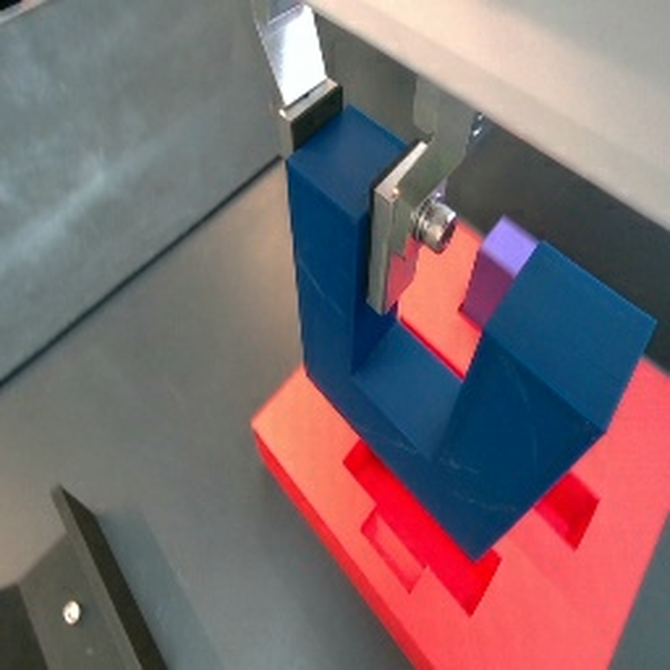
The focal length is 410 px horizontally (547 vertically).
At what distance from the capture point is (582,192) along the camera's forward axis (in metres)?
0.445

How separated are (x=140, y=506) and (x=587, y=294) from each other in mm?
328

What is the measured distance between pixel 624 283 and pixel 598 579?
0.799 ft

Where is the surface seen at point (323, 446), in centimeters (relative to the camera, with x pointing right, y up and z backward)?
(-0.3, -5.8, -28.4)

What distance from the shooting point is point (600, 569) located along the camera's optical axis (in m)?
0.243

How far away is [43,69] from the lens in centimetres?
39.4

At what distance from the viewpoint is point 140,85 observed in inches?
17.08

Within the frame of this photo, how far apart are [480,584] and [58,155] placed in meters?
0.465

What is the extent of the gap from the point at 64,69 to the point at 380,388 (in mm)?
425

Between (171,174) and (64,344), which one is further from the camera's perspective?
(171,174)

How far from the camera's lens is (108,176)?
0.419 meters

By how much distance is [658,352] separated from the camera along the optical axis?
35.7 cm

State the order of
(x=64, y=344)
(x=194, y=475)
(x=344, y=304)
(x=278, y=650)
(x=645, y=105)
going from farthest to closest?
1. (x=64, y=344)
2. (x=194, y=475)
3. (x=278, y=650)
4. (x=344, y=304)
5. (x=645, y=105)

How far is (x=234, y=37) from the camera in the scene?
1.578 ft

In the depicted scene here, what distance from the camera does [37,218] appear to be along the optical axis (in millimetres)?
391

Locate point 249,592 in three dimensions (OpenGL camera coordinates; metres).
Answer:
(-0.056, -0.140, -0.294)

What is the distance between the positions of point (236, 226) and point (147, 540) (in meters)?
0.260

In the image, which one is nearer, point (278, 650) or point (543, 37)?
point (543, 37)

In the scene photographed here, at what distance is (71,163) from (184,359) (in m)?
0.191

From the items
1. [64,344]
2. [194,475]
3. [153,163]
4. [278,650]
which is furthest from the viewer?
[153,163]

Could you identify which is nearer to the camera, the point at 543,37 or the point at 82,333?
the point at 543,37

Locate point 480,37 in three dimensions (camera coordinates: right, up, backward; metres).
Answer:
(0.026, 0.038, -0.070)

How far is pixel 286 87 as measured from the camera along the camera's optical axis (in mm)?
126
